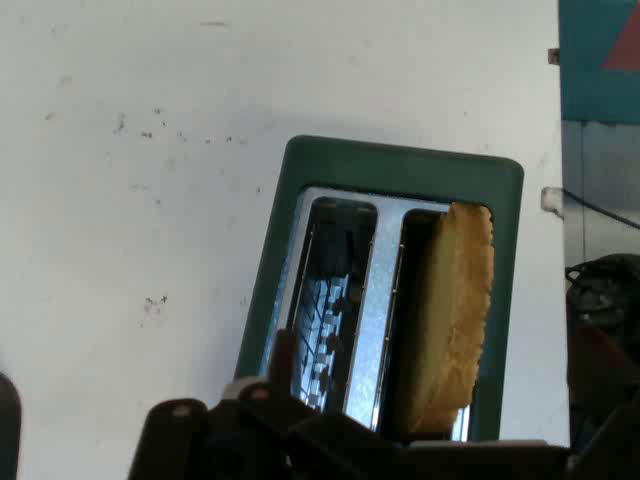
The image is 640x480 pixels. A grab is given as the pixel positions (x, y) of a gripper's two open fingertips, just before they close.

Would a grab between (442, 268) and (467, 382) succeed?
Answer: No

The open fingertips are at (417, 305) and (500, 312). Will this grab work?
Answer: Yes

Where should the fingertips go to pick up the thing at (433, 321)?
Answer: [[407, 308], [505, 328]]

